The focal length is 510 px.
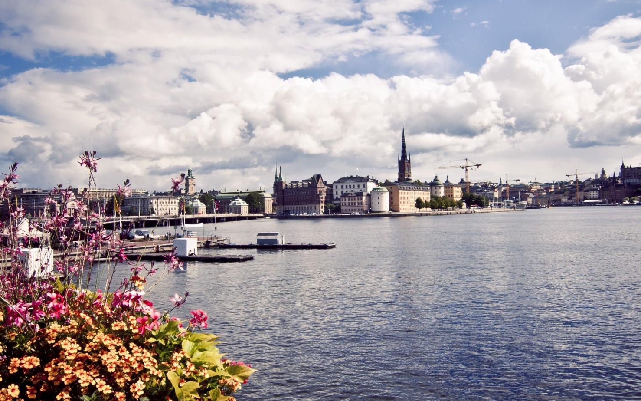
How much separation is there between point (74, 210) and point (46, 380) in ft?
13.4

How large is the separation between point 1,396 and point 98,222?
3553mm

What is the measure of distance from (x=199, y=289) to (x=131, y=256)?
23.0m

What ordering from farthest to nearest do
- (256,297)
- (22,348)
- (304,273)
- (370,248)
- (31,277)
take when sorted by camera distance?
(370,248) → (304,273) → (256,297) → (31,277) → (22,348)

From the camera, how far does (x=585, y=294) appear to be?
96.3ft

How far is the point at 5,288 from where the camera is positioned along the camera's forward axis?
7.72 meters

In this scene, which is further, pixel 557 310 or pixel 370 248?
pixel 370 248

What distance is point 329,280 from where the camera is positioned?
36896 mm

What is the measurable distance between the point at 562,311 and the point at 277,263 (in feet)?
99.8

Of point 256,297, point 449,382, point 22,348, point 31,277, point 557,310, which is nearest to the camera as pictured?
point 22,348

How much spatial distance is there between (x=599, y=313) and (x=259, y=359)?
16.4m

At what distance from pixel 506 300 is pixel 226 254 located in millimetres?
41134

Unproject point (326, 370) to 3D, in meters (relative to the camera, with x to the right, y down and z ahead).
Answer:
(0.17, 5.42, 16.51)

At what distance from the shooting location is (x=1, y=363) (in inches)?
231

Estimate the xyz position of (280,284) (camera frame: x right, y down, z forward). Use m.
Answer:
(-2.79, 5.82, 35.37)

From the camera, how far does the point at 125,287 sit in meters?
7.62

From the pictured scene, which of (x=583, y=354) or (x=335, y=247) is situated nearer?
(x=583, y=354)

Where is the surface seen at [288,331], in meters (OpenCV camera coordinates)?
(-1.36, 5.46, 21.41)

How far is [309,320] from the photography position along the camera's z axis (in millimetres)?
23459

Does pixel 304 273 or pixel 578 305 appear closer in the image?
pixel 578 305

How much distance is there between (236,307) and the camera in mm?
26936

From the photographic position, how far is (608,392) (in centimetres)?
1486

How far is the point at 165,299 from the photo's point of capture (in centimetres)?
2914
